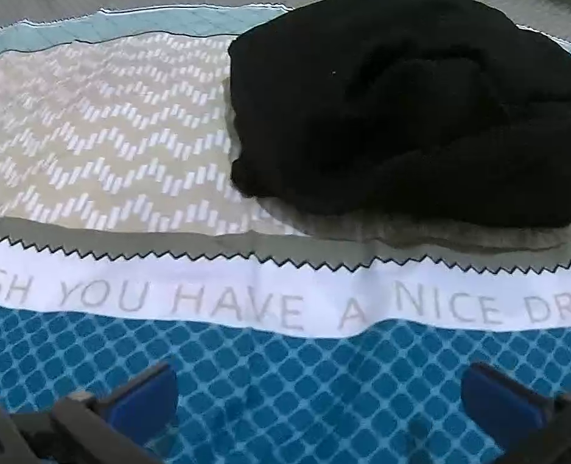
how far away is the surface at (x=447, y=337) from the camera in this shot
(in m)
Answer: around 0.205 m
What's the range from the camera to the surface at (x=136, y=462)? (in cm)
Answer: around 6.9 cm
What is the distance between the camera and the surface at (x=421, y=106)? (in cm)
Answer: around 23.4 cm
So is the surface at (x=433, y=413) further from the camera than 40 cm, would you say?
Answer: nope
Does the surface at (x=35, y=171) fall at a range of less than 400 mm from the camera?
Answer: yep
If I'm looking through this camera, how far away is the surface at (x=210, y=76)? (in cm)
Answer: around 37.4 cm
